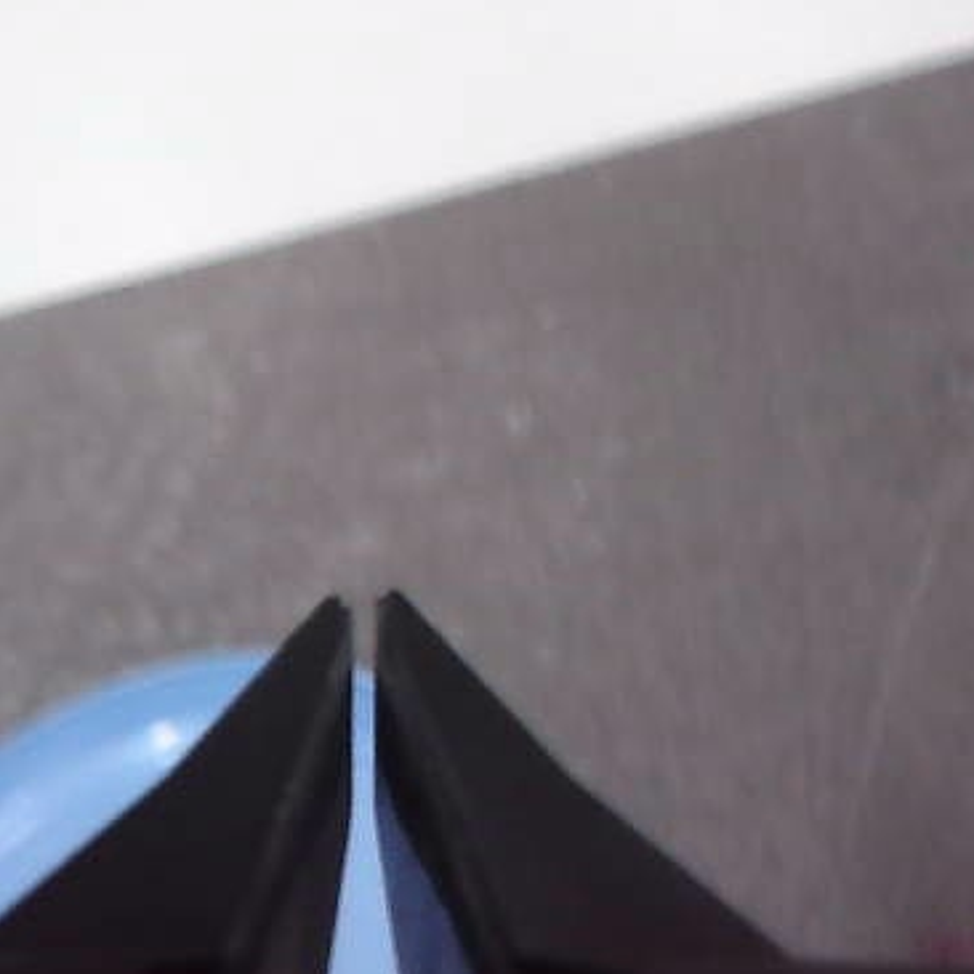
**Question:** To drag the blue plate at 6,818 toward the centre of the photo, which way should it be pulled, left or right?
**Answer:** right

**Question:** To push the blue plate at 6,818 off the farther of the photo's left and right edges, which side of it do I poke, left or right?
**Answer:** left

